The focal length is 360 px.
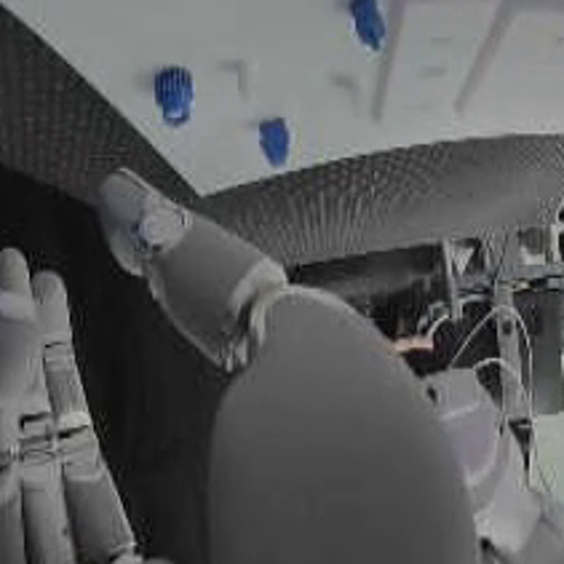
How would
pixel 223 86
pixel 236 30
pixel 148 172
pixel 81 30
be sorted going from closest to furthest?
pixel 81 30 → pixel 236 30 → pixel 223 86 → pixel 148 172

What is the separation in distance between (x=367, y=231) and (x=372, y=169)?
9.00 inches

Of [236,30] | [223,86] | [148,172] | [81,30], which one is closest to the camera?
[81,30]

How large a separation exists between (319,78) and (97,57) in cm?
13.0

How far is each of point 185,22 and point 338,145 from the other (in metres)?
0.18

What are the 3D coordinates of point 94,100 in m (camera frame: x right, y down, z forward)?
(-0.104, -0.092, 0.189)

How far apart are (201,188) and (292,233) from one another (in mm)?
237

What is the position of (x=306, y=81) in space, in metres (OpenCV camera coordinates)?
(0.020, -0.099, 0.221)

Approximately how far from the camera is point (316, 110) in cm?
25.4

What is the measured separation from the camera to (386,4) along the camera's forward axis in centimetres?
17.0

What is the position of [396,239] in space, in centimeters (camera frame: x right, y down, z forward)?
(21.0, -6.4, 66.6)

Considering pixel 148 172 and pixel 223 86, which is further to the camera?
pixel 148 172

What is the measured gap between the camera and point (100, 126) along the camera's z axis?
0.21 meters

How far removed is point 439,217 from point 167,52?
49.6 cm

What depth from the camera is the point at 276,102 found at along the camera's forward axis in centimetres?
23.6

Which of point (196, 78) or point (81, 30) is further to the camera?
point (196, 78)

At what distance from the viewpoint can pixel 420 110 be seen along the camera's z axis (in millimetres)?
259

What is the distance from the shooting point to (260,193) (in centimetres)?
38.8

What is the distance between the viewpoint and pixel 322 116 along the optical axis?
0.26 m

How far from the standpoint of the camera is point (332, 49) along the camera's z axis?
198mm

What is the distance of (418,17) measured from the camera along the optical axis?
17.0cm

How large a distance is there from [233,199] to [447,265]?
3.333 ft

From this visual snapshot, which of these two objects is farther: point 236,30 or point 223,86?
point 223,86
